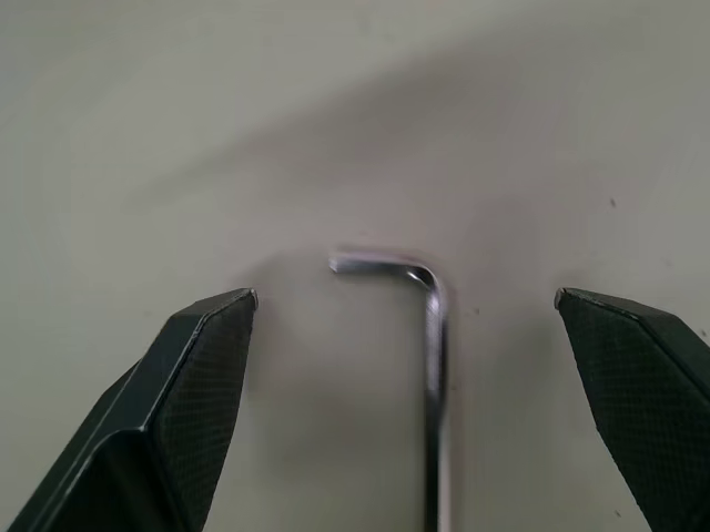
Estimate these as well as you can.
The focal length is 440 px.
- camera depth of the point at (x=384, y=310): 0.110 meters
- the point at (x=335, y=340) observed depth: 0.109 meters
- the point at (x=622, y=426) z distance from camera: 0.076 meters
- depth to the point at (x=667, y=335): 0.069 meters
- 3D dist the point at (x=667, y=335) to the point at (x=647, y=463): 0.021 meters
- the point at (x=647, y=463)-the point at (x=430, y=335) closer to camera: the point at (x=647, y=463)
